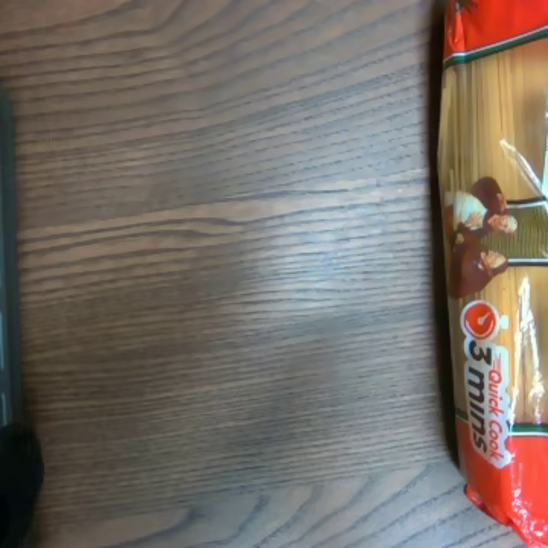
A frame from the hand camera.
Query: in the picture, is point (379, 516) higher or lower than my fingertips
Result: lower
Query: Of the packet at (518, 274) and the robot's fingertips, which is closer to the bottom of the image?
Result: the robot's fingertips
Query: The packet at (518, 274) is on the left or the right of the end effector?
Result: right
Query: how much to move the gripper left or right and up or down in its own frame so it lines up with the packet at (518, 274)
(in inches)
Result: right 4.1 in, down 1.0 in
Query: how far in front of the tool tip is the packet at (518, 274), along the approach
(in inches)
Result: 5.2 in
